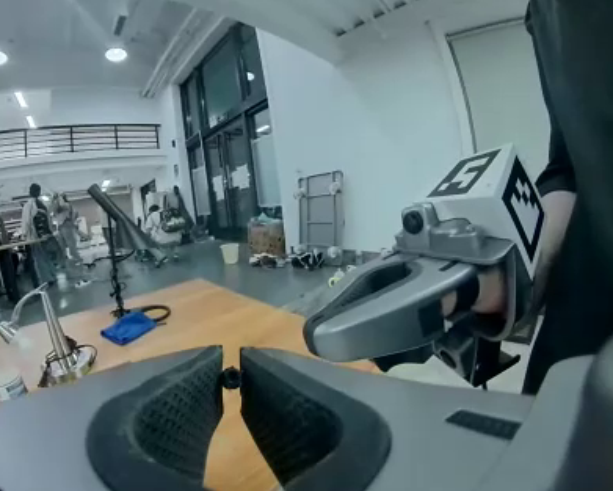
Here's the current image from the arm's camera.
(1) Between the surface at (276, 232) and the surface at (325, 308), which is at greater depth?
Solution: surface at (276, 232)
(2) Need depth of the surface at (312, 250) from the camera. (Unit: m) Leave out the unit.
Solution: 3.02
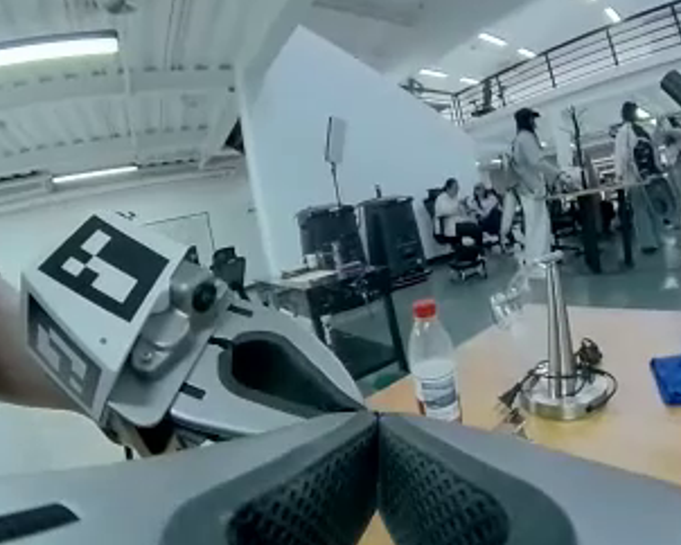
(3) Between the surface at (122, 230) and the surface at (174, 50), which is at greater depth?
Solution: surface at (174, 50)
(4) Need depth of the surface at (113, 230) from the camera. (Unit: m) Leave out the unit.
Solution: 0.18
